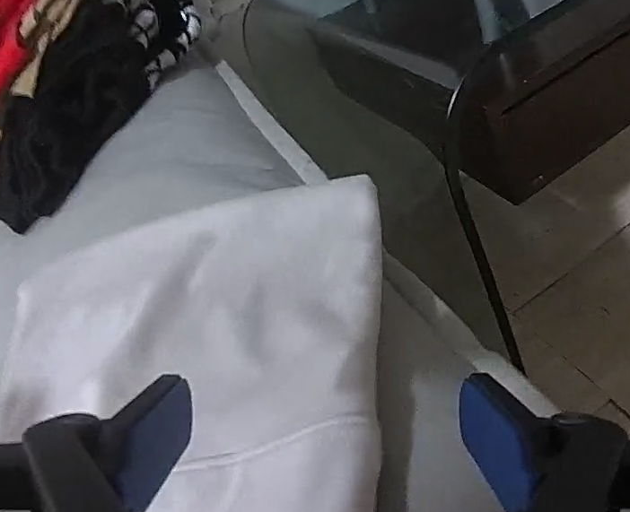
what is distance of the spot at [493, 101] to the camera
45 centimetres from the camera.

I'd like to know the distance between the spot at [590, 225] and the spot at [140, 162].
Estimated: 60 centimetres.

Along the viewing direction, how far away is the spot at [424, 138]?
Roughly 53 centimetres.

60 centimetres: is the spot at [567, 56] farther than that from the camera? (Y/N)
N

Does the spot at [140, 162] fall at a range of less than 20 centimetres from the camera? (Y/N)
N

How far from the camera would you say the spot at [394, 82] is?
About 53 centimetres.

